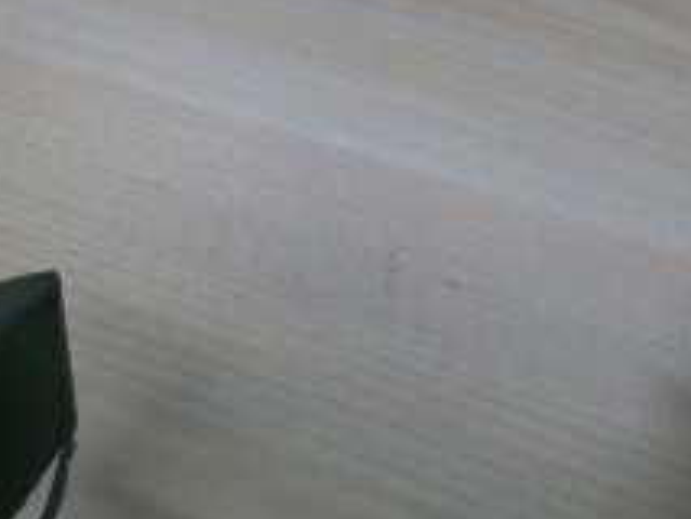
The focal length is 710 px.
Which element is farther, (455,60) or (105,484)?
(455,60)

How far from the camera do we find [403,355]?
0.11 metres

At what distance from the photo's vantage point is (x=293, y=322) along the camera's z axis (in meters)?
0.11

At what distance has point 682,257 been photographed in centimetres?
11.3

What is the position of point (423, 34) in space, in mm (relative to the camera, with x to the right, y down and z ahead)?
(15, -44, 136)

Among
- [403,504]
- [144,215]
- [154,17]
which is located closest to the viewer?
[403,504]

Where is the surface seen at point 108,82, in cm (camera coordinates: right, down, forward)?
(-4.5, -3.4, 13.3)

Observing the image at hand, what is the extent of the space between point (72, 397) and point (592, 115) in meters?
0.10

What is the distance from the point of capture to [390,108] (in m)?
0.13

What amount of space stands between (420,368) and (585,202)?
1.60 inches

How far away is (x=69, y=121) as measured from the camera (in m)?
0.13

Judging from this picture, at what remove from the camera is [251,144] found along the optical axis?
126 mm

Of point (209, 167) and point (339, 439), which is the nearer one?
point (339, 439)

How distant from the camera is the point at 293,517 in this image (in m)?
0.10

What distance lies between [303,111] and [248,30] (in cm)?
2.3

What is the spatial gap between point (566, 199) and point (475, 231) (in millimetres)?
17

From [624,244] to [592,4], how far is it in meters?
0.05

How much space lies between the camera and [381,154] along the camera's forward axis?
0.406 feet

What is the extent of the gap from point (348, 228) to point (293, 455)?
38 mm

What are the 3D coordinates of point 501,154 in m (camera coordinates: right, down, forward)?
(0.027, -0.018, 0.123)

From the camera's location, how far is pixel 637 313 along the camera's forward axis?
109 mm

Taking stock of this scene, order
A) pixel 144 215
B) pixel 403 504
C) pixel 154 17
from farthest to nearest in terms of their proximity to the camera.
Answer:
pixel 154 17, pixel 144 215, pixel 403 504
